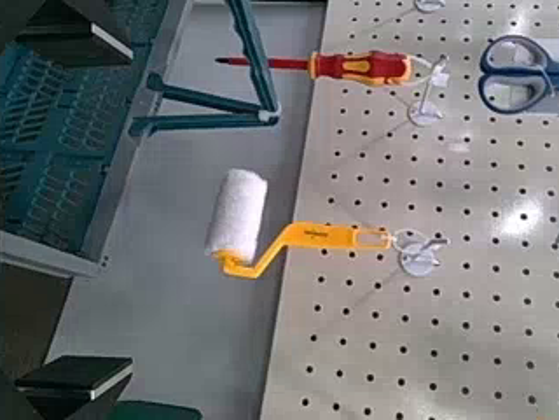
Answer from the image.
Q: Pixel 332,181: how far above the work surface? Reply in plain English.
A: It's 0.028 m up.
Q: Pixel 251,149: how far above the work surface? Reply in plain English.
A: Its height is 0.000 m.
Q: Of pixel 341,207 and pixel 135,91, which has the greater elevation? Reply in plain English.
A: Pixel 135,91 is higher.
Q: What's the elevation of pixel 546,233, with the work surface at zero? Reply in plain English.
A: Its height is 0.023 m.
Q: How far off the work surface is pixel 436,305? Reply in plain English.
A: Its height is 0.025 m.
